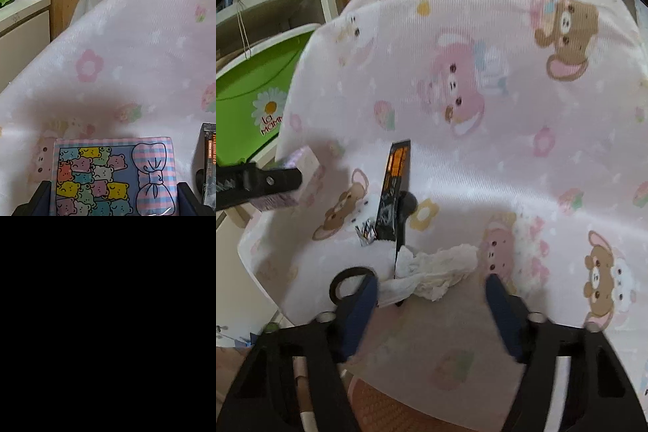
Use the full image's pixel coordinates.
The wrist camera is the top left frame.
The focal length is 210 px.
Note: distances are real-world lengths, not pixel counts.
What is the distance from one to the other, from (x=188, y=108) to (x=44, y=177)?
0.498ft

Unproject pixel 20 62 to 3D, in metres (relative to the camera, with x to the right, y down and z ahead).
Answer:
(-0.220, -0.119, 0.483)

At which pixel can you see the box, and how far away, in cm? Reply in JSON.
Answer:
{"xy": [114, 181], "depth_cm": 10.5}

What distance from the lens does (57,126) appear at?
208 mm

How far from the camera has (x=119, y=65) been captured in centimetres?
15.2

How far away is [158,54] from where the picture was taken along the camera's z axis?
15.0cm

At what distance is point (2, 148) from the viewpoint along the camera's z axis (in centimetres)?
19.6

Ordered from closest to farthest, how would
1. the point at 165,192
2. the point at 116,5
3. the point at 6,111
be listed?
the point at 165,192, the point at 116,5, the point at 6,111

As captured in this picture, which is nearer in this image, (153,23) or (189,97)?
(153,23)

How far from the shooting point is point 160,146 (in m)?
0.118

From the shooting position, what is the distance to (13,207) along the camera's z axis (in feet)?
0.518

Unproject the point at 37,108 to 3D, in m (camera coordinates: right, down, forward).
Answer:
(-0.063, -0.001, 0.179)

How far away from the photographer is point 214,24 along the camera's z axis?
0.133m

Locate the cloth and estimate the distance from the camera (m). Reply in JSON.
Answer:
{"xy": [181, 57], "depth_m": 0.153}

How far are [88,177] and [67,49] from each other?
87mm

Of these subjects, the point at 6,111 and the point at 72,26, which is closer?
the point at 72,26

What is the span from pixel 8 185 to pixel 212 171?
19.8cm

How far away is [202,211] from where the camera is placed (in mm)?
80

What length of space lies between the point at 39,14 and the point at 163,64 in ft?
1.458
